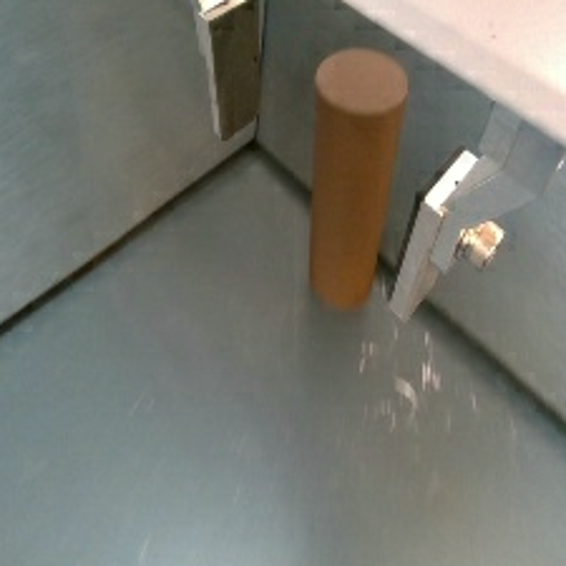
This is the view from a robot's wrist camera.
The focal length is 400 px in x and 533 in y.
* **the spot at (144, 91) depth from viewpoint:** 10.2 inches
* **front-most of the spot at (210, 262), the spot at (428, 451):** The spot at (428, 451)
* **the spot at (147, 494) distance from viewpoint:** 7.3 inches
